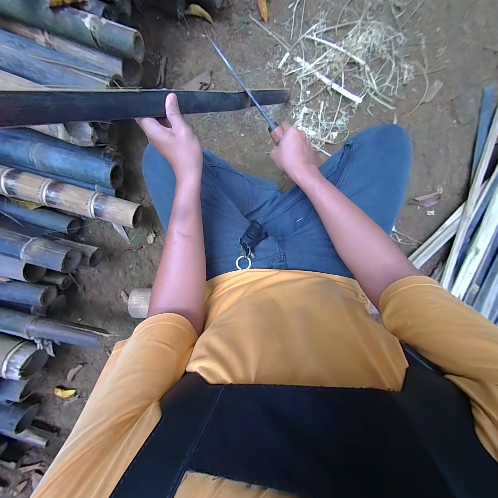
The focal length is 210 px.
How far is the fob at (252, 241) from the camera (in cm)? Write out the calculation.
Opposite edges: (260, 224), (236, 268)
Actual span: about 11.1 cm
Span in the image = sqrt((260 - 236)^2 + (268 - 224)^2) = 50 px
Distance from the camera = focal length * actual span / span in the image = 210 * 11.1 / 50 = 46.6 cm
